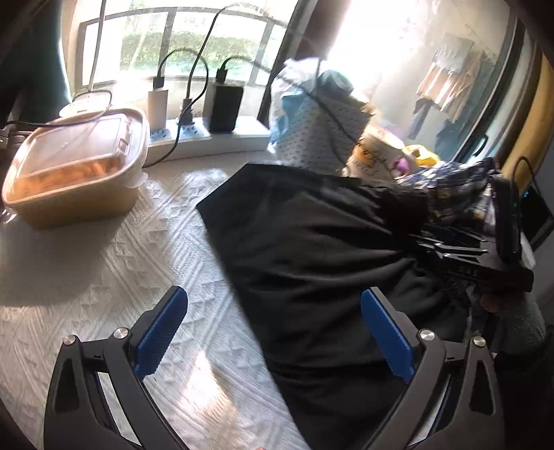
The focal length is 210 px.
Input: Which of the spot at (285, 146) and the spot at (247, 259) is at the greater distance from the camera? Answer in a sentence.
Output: Of the spot at (285, 146) and the spot at (247, 259), the more remote from the camera is the spot at (285, 146).
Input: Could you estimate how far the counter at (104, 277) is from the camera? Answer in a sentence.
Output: From the lens, the counter at (104, 277) is about 12.3 centimetres away.
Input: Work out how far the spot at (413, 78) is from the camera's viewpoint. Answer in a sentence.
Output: The spot at (413, 78) sits 117.0 centimetres from the camera.
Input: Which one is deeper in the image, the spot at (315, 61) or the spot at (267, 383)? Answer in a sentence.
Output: Comparing the spot at (267, 383) with the spot at (315, 61), the object at greater depth is the spot at (315, 61).
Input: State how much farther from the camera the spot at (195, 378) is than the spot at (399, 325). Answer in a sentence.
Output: Measured from the camera, the spot at (195, 378) sits behind the spot at (399, 325) by 3.1 centimetres.
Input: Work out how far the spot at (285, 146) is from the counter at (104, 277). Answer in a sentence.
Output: The direct distance between the spot at (285, 146) and the counter at (104, 277) works out to 25.9 centimetres.
